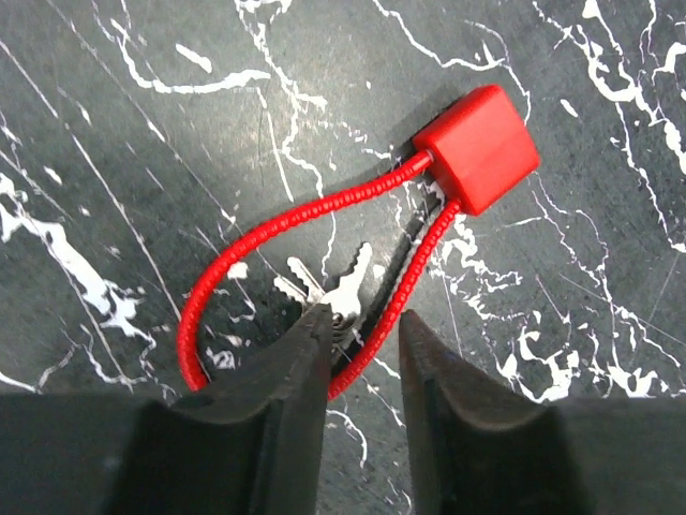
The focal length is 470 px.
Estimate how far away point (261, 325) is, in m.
0.154
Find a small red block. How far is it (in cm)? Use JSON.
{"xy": [478, 144], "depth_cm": 15.1}
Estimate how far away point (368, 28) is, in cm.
15.3
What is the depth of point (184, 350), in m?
0.143
